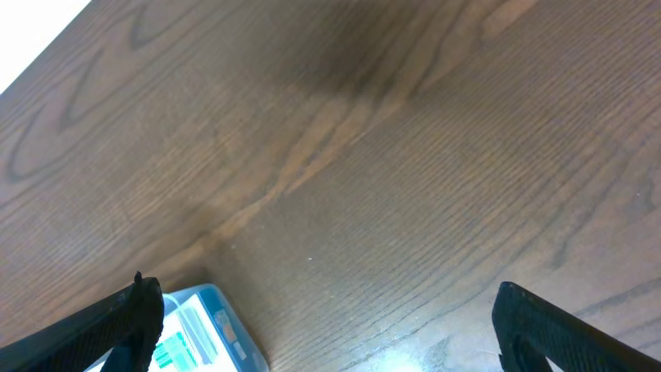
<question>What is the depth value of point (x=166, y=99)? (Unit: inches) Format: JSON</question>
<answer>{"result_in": 14.4}</answer>
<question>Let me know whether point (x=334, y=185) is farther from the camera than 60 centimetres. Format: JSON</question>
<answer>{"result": false}</answer>
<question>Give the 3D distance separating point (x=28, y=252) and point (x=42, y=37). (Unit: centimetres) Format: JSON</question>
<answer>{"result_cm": 26.9}</answer>
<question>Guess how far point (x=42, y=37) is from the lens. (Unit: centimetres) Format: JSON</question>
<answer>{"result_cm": 41.9}</answer>
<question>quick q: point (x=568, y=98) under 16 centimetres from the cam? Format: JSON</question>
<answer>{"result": false}</answer>
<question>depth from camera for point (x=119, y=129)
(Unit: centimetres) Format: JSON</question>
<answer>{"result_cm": 38.0}</answer>
